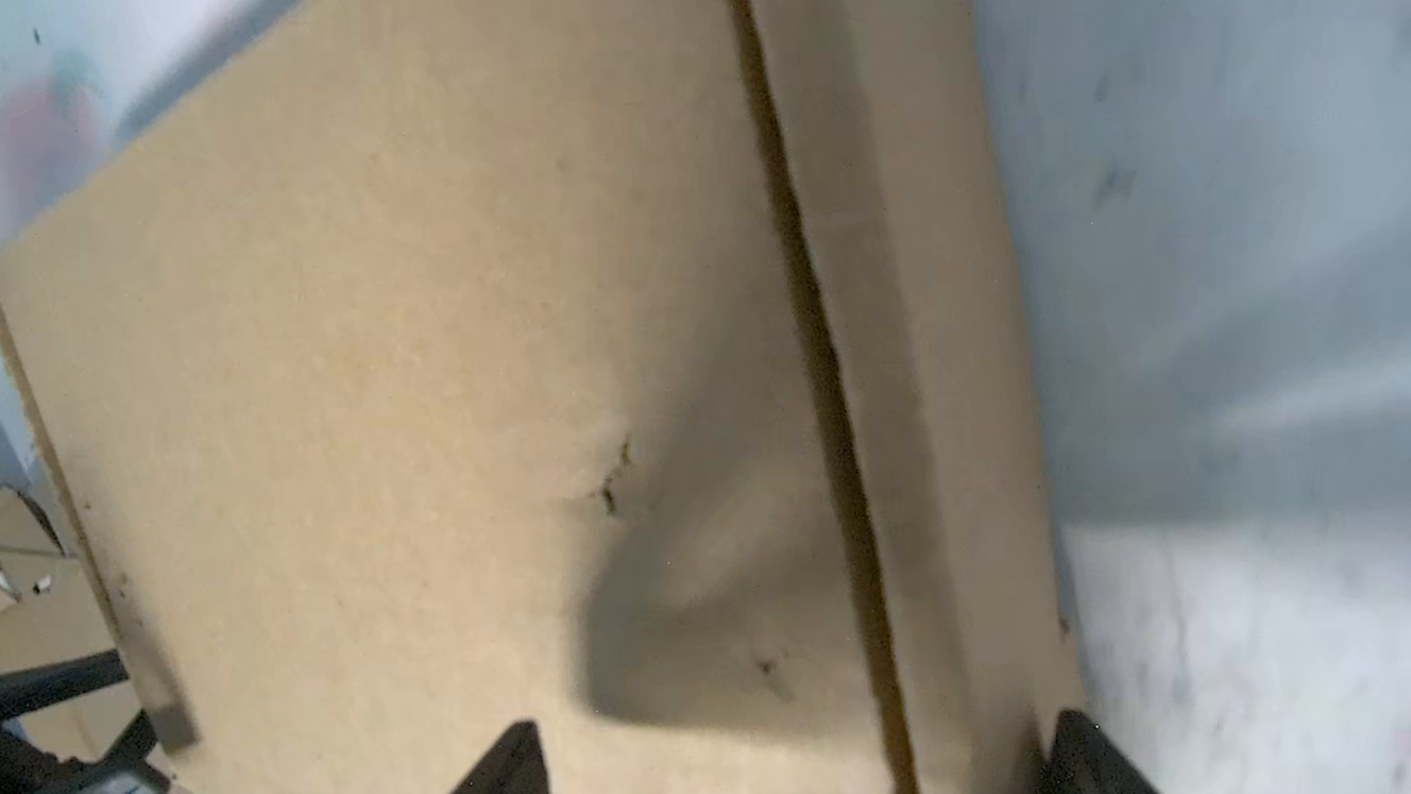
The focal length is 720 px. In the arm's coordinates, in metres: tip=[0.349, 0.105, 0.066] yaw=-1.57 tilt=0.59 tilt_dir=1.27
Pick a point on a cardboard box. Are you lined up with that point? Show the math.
Cardboard box: at (710, 570)
Going straight down, the gripper lands at: (777, 756)
Gap right in the image ≈ -0.006 m
Gap up in the image ≈ 0.027 m
Image right, in the arm's axes = (cos(yaw), sin(yaw)) = (cos(-1.57), sin(-1.57)) = (0.001, -1.000)
Image up, in the arm's axes = (-sin(yaw), cos(yaw)) = (1.000, 0.001)
Move = gap right × image right + gap up × image up = -0.006 × (0.001, -1.000) + 0.027 × (1.000, 0.001) = (0.027, 0.006) m
Goal = tip + move = (0.349, 0.105) + (0.027, 0.006) = (0.376, 0.111) m
Distance to move = √(0.027² + 0.006²) = 0.028 m
Lined up (within 0.02 m)? 0.028 ≥ 0.02, so no
